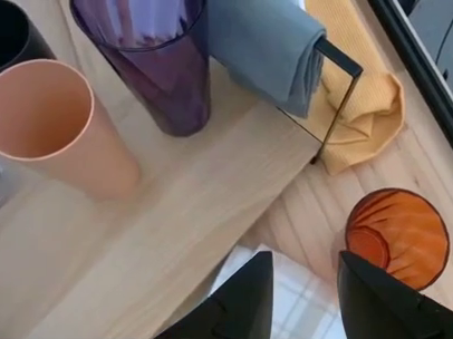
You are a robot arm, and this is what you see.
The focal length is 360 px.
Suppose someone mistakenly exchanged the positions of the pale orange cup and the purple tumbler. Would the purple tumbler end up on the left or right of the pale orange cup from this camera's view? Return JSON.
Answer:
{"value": "left"}
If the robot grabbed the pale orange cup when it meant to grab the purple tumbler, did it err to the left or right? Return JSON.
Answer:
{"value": "left"}
